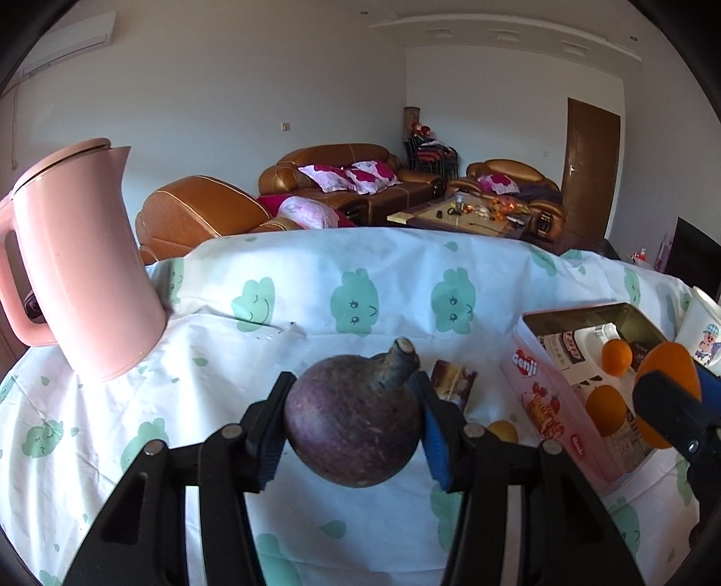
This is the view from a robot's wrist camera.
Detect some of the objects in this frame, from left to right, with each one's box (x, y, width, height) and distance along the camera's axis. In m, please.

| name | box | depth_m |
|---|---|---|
| brown leather sofa | [135, 175, 167, 89] | 0.943 |
| brown leather sofa | [259, 143, 182, 82] | 2.851 |
| pink floral pillow | [277, 196, 61, 33] | 1.211 |
| pink floral pillow | [298, 165, 59, 28] | 2.159 |
| pink floral pillow | [344, 167, 43, 28] | 2.439 |
| pink floral pillow | [352, 160, 49, 27] | 2.768 |
| coffee table | [387, 194, 144, 45] | 1.658 |
| brown snack packet | [431, 360, 46, 53] | 0.159 |
| brown leather sofa | [445, 159, 121, 87] | 2.477 |
| pink floral pillow | [478, 174, 42, 21] | 2.846 |

